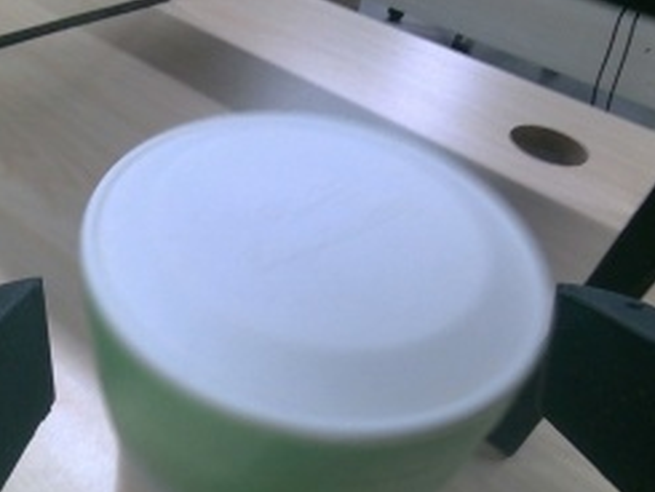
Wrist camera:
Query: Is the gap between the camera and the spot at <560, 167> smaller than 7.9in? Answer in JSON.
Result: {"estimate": false}
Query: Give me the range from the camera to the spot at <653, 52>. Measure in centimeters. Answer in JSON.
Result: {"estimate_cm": 98.8}
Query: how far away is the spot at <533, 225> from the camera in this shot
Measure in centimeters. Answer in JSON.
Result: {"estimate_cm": 27.5}
